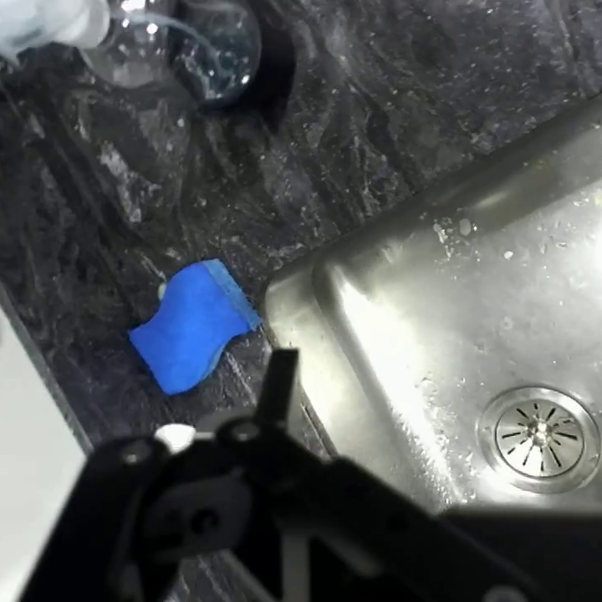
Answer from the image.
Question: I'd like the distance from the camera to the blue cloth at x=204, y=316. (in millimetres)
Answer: Approx. 498 millimetres

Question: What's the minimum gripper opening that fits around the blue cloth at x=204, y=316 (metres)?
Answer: Approx. 0.068 metres

